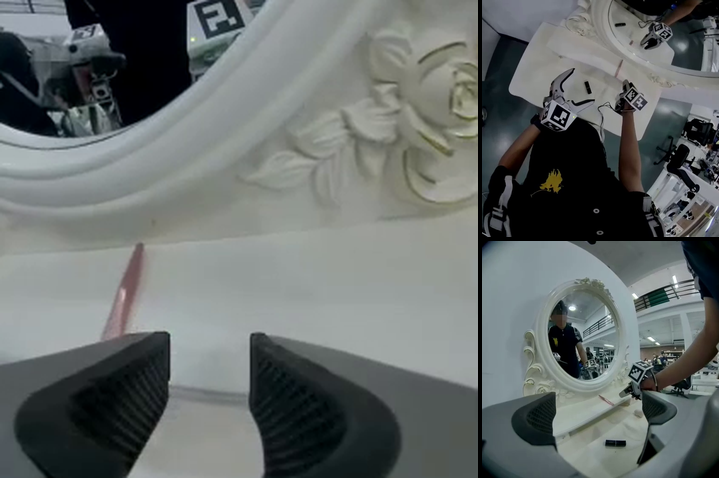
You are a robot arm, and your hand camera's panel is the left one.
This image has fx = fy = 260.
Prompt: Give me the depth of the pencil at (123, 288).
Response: 179 mm.

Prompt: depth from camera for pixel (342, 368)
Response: 83 mm.

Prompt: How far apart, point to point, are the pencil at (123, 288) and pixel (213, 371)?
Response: 91 mm.

